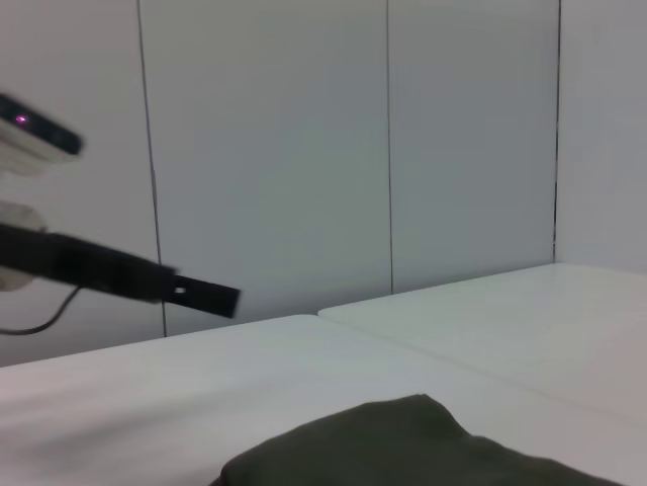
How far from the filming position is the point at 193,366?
702mm

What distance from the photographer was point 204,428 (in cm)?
53.3

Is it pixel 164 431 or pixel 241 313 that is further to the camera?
pixel 241 313

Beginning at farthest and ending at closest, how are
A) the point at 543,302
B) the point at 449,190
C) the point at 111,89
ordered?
the point at 449,190, the point at 543,302, the point at 111,89

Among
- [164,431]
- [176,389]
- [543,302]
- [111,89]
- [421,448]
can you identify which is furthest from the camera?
[543,302]

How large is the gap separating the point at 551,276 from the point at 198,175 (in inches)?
25.50

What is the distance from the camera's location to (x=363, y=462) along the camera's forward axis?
0.43 meters

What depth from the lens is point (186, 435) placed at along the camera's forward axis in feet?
1.71

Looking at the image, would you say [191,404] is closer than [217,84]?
Yes

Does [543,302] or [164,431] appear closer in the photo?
[164,431]

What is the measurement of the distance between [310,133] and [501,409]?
1.804 feet

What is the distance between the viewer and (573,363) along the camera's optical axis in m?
0.65

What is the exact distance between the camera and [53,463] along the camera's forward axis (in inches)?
19.00

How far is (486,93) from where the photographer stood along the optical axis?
1101 mm

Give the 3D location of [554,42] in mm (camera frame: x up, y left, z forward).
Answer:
(380, -422, 1160)

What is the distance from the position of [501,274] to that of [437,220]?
7.11 inches

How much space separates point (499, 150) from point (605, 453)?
75.8 cm

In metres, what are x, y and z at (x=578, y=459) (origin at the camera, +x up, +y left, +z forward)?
(-0.155, -0.180, 0.447)

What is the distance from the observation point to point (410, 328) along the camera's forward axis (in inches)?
32.10

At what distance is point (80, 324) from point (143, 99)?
313 millimetres

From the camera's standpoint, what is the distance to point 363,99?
38.89 inches

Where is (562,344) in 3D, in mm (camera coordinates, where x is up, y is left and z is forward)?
(-117, -272, 720)

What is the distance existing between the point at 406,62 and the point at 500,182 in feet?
0.97
